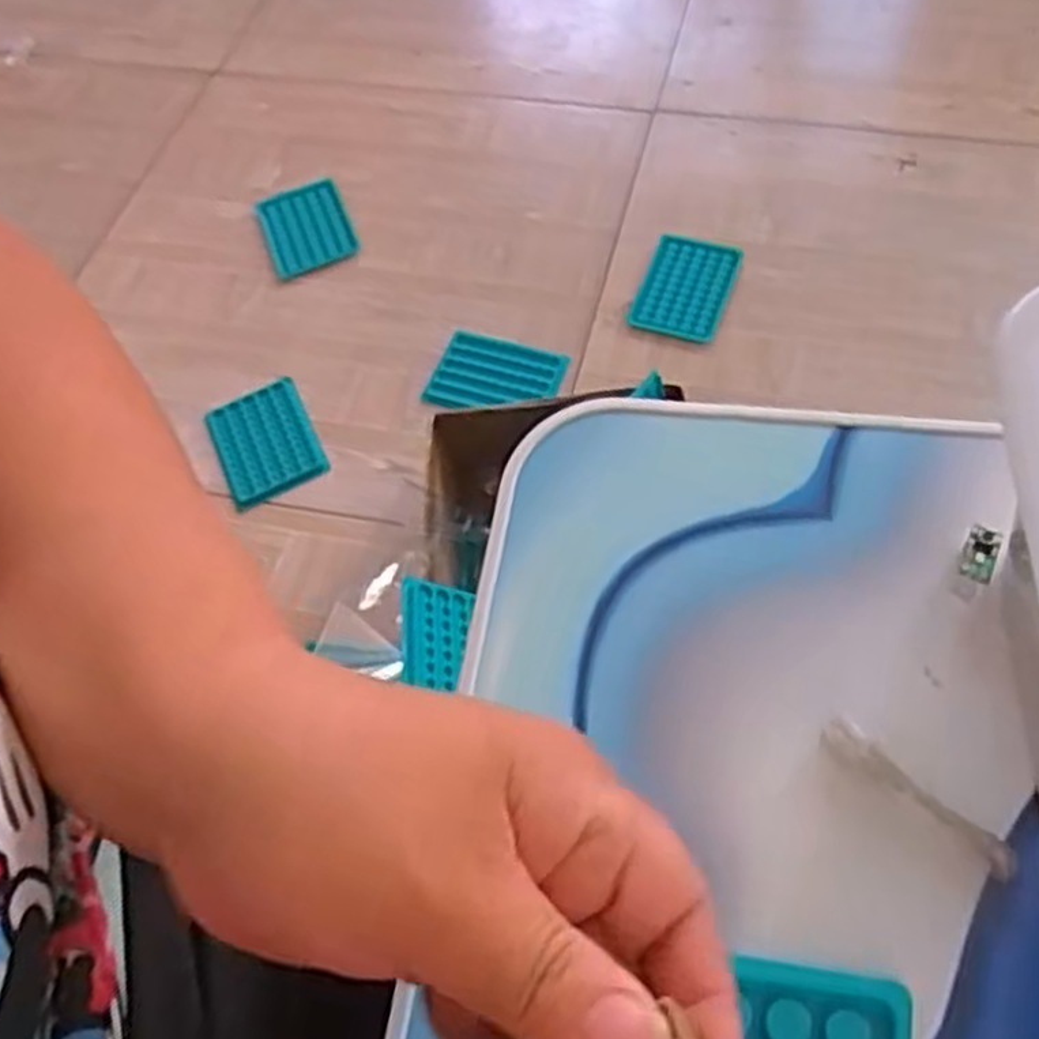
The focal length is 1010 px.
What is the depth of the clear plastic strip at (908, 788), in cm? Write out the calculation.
Opposite edges: (827, 726), (1014, 871)
True span ~ 7.0 cm
Span in pixels = sqrt((1014 - 827)**2 + (871 - 726)**2) = 237 px
Distance from the camera = focal length * true span / span in pixels = 1010 * 7.0 / 237 = 29.8 cm
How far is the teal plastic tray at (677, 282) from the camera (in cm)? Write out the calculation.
Opposite edges: (701, 239), (666, 337)
True span ~ 11.5 cm
Span in pixels = sqrt((701 - 666)**2 + (337 - 239)**2) = 104 px
Distance from the camera = focal length * true span / span in pixels = 1010 * 11.5 / 104 = 111.7 cm
